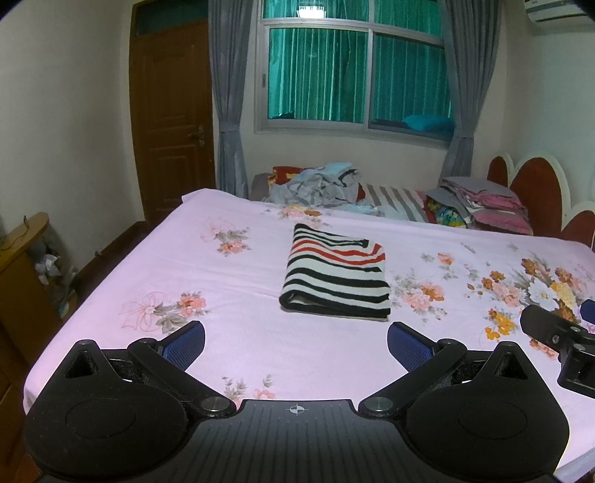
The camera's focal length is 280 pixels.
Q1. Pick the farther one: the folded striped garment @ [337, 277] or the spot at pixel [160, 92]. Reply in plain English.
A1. Of the folded striped garment @ [337, 277] and the spot at pixel [160, 92], the camera is farther from the spot at pixel [160, 92].

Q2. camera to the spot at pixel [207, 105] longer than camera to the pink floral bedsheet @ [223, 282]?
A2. yes

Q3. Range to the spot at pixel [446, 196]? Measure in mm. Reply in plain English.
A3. From where the picture was taken, the spot at pixel [446, 196] is about 1562 millimetres away.

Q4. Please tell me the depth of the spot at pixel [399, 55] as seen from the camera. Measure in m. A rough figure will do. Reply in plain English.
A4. The estimated depth of the spot at pixel [399, 55] from the camera is 1.71 metres.

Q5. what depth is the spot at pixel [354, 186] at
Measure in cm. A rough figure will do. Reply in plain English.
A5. The spot at pixel [354, 186] appears at a camera distance of 179 centimetres.

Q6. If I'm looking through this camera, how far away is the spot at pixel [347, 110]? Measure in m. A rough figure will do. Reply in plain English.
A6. The spot at pixel [347, 110] is at a depth of 2.02 metres.

